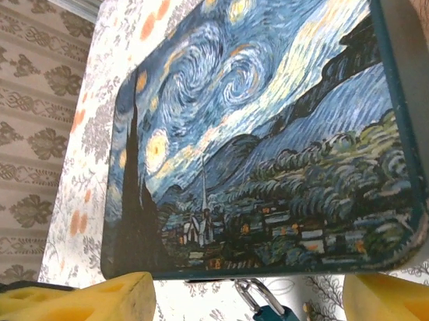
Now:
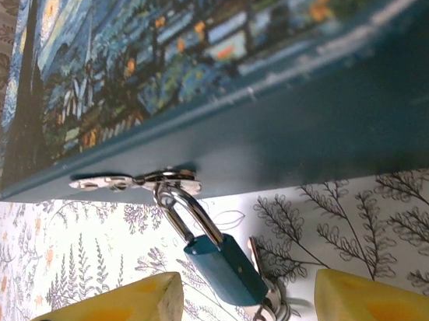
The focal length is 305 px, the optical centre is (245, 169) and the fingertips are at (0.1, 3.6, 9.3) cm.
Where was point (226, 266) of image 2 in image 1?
out of view
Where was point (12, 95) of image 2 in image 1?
[115, 199]
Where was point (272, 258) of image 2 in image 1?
[320, 318]
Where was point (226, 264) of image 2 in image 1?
out of view
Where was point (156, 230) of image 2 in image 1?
[215, 294]
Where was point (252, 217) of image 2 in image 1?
[301, 285]
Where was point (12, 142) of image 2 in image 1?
[123, 239]
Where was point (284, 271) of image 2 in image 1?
out of view
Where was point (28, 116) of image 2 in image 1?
[141, 225]
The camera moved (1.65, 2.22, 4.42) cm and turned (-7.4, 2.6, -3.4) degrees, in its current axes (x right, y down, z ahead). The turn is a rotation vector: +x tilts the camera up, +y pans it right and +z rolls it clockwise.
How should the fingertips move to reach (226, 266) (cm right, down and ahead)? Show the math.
Match in image 1: out of view, so can't triangulate
Depth: about 9.8 cm
Right of the camera = (x - centre x) * depth / focal length = (226 - 245) * 9.8 / 305 = -0.6 cm
Down from the camera = (y - centre y) * depth / focal length = (266 - 169) * 9.8 / 305 = 3.1 cm
Offset = (right, down, depth) - fingertips = (-0.6, 3.1, 9.8) - (0.1, 3.6, 9.3) = (-0.7, -0.5, 0.5) cm
Between the fingers? maybe
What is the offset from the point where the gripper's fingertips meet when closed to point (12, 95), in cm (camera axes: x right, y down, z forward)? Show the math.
Match in image 1: (115, 199)
Lens distortion: small
With the camera's turn undone = (115, 199) rotated by (7.4, -2.6, 3.4) degrees = (98, 151)
Disparity in x = 98 - 12 = 86 px
Pixels from centre = 98 - 245 = -147 px
Depth = (focal length * move right - pixels from centre * move ahead) / disparity = (305 * 1.65 - (-147) * 4.42) / 86 = (503.25 - (-649.74)) / 86 = 1152.99 / 86 = 13.4 cm
Right of the camera: about -10.4 cm
Down from the camera: about -3.3 cm
Offset = (right, down, depth) - fingertips = (-10.4, -3.3, 13.4) - (0.1, 3.6, 9.3) = (-10.5, -6.9, 4.1) cm
Between the fingers? no
